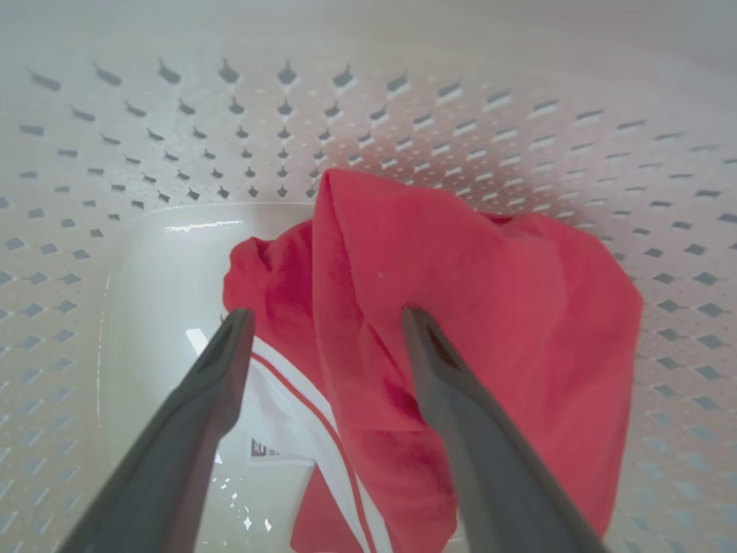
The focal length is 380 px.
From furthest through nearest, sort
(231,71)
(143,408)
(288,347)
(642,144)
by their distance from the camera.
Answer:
(143,408) → (288,347) → (642,144) → (231,71)

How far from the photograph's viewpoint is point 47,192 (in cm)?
11.1

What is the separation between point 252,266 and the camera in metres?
0.123

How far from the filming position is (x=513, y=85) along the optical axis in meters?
0.074

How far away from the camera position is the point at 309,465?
0.578ft

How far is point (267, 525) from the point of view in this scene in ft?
0.574

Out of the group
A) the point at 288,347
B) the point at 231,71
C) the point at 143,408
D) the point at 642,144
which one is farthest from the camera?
the point at 143,408

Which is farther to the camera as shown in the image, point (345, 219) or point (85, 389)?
point (85, 389)

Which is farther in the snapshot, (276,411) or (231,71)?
(276,411)

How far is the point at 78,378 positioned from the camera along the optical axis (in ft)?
0.474

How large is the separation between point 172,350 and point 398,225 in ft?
0.385

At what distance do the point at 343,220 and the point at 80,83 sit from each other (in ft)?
0.203

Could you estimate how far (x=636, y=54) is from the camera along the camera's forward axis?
0.209 feet

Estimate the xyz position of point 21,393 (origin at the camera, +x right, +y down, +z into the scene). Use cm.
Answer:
(-13.1, 4.5, 13.0)

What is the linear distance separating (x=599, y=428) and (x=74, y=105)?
159 mm

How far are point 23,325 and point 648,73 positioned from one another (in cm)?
19.5

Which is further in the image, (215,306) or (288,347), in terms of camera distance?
(215,306)

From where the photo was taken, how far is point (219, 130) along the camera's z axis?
3.69 inches

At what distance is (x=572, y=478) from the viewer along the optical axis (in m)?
0.116

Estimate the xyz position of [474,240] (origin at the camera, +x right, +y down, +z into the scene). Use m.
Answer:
(0.025, -0.009, 0.094)

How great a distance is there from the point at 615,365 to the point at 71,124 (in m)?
0.158

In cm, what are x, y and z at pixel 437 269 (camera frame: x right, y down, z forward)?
(1.6, -0.2, 9.4)

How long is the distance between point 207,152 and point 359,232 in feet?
0.179
